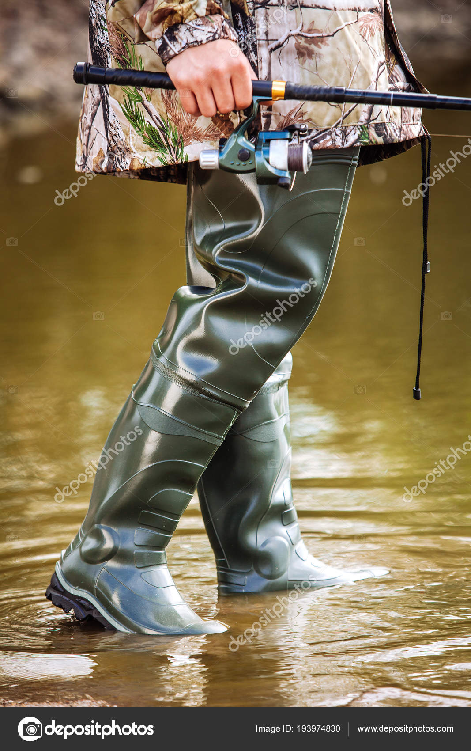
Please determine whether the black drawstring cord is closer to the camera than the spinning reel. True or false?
False

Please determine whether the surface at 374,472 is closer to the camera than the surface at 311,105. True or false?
False

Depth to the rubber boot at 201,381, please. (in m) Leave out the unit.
1.88

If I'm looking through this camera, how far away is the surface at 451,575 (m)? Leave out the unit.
2.15

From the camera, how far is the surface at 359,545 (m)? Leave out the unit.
2.33

